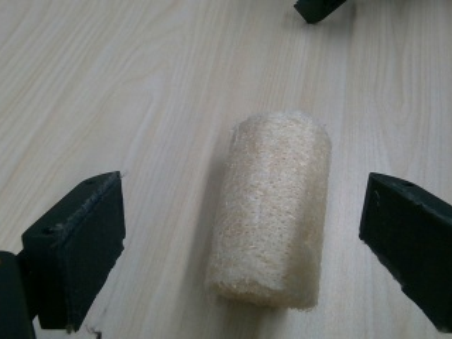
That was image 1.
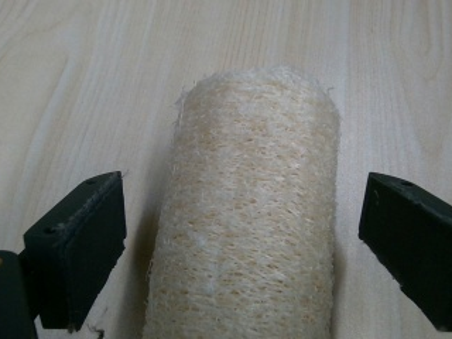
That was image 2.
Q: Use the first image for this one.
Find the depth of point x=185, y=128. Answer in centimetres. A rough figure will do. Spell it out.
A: nineteen centimetres
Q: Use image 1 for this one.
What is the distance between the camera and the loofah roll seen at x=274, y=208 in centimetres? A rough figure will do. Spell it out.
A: twelve centimetres
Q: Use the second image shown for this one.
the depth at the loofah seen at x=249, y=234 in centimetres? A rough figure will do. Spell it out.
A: seven centimetres
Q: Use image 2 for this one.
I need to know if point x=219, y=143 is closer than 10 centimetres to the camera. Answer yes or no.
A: yes
